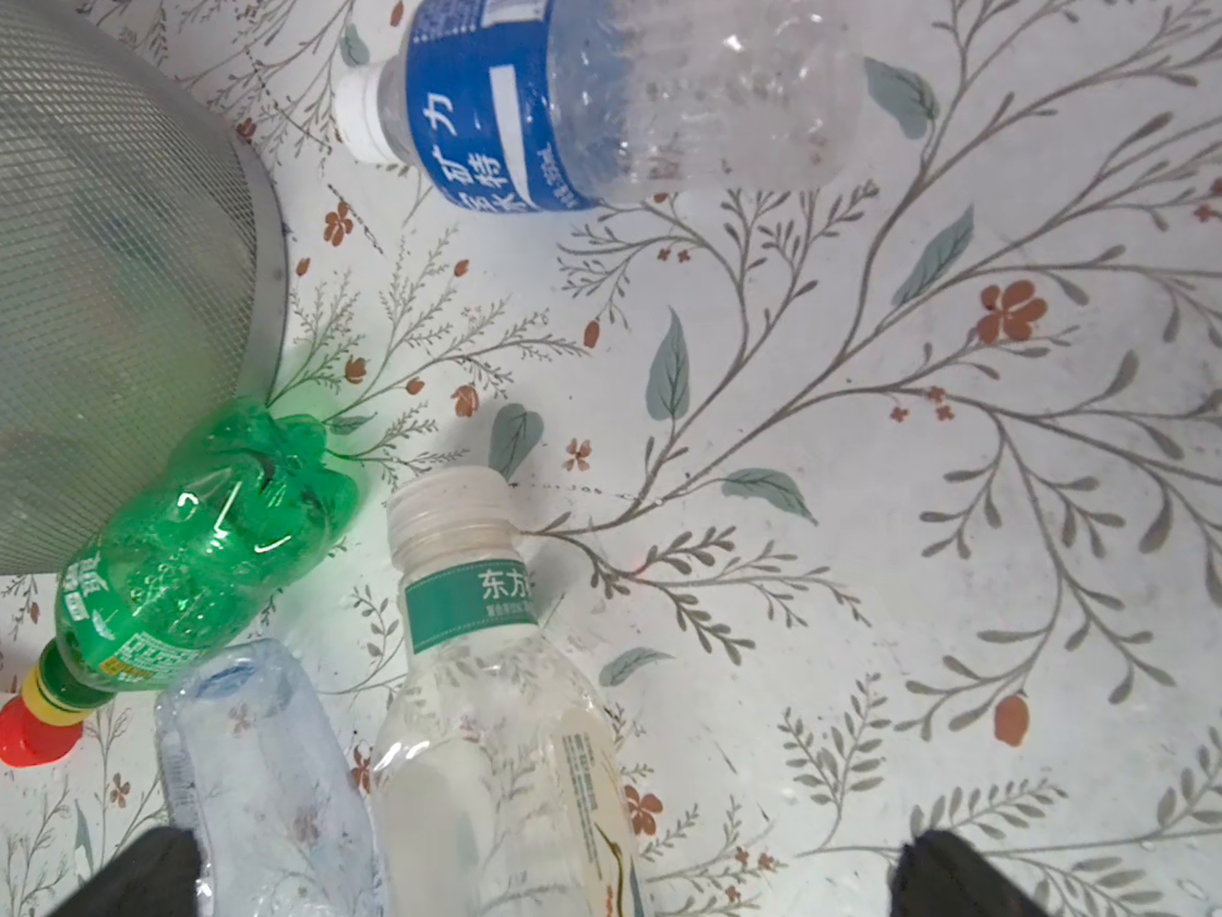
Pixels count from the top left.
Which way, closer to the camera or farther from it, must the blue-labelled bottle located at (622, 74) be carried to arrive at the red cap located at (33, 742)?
Farther.
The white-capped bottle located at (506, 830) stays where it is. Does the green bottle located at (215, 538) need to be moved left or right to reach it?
Right.
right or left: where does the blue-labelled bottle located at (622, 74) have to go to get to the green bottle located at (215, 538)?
Left.
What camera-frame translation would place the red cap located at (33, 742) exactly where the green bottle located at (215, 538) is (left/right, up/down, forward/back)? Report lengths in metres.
0.119 m right, then 0.094 m up, then 0.080 m back.
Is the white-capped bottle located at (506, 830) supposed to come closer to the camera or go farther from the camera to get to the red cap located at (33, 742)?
Farther.
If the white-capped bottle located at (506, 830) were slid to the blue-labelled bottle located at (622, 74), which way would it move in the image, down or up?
Up.
